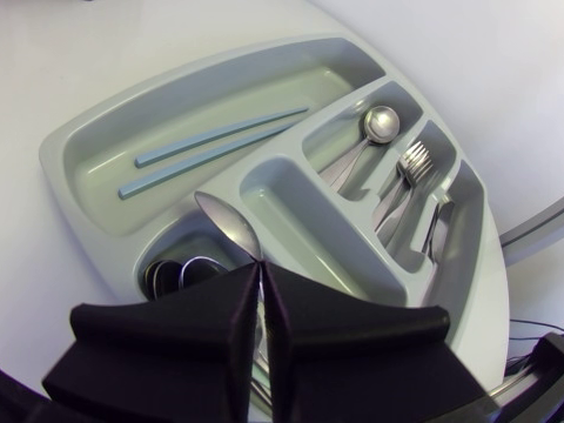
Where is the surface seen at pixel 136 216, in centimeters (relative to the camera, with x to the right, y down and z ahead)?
(-8.6, 0.4, 14.2)

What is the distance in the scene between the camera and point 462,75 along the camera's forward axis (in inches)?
17.59

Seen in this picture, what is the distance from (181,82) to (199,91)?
0.024 m

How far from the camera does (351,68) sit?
0.304 metres

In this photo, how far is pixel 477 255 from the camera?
207 millimetres

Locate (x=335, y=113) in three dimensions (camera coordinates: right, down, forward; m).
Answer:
(0.041, -0.073, 0.190)

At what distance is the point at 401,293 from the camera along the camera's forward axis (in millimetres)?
151

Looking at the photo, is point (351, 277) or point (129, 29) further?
point (129, 29)

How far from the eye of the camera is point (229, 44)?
26.7 centimetres

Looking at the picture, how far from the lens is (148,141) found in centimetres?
16.4

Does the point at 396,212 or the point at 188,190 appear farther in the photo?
the point at 396,212

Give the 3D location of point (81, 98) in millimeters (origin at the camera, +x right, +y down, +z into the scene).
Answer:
(-159, -90, 155)

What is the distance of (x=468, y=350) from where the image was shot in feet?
0.719

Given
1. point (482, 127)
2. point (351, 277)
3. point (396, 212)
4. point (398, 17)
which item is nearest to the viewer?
point (351, 277)

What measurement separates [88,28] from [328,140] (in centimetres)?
29.9

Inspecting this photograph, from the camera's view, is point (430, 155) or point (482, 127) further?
point (482, 127)

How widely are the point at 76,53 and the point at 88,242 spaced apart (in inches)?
8.47

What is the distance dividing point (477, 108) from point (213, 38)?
0.582 meters

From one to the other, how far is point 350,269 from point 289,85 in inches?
8.01

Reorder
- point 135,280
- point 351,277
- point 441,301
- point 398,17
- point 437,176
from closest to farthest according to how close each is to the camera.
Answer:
point 135,280
point 351,277
point 441,301
point 437,176
point 398,17

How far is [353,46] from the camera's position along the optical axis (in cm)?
28.5

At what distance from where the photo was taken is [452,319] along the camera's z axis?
0.546 ft

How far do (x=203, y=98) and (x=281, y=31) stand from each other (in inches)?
9.80
